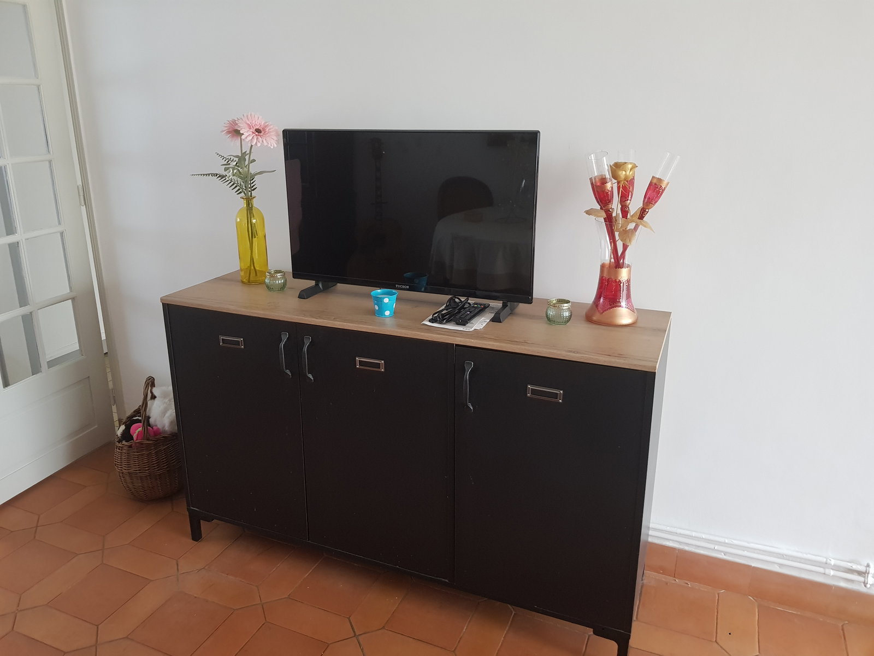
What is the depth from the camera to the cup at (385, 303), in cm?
173.8
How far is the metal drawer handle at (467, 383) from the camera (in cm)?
155.3
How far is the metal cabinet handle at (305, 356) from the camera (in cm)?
171.9
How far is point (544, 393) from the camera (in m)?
1.490
